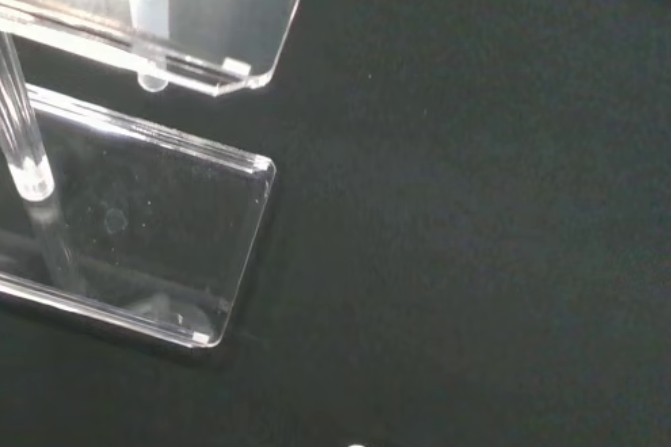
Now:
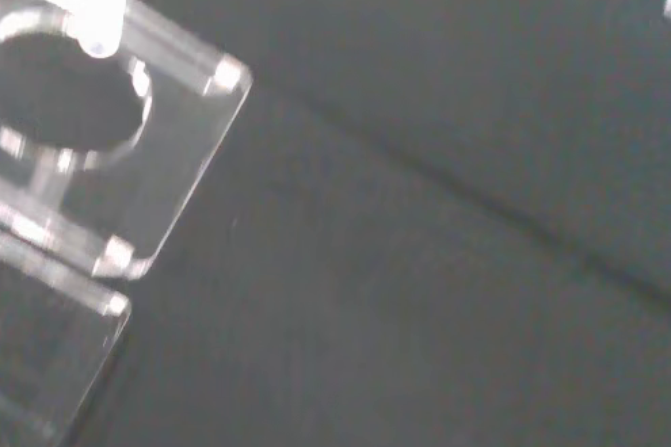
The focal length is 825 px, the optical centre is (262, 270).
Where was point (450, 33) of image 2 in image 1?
out of view
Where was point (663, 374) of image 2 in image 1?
out of view
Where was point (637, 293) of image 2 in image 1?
out of view
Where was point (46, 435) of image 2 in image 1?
[220, 299]
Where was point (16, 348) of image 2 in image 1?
[173, 223]
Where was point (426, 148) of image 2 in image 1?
out of view
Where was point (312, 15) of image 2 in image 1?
out of view
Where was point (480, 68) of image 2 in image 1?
out of view
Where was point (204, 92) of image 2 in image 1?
out of view
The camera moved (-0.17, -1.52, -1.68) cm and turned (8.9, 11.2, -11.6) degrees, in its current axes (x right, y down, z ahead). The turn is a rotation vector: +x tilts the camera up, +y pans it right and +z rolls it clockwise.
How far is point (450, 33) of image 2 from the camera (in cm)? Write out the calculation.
Same point in image 1: out of view, so can't triangulate
Depth ≈ 60.7 cm
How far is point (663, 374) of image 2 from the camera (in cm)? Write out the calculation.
Same point in image 1: out of view, so can't triangulate
Depth ≈ 53.2 cm
